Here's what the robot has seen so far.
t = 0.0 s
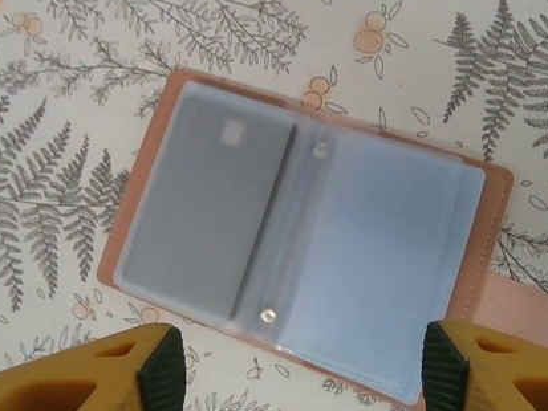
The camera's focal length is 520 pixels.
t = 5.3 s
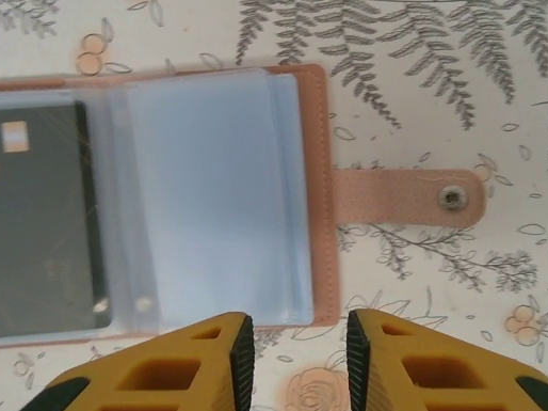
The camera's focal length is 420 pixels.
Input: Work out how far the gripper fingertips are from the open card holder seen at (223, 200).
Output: My estimate: 7.9 cm.
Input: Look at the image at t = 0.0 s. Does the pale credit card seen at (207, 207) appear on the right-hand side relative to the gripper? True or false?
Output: False.
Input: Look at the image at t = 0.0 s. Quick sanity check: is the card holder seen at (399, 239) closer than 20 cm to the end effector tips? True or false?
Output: True.
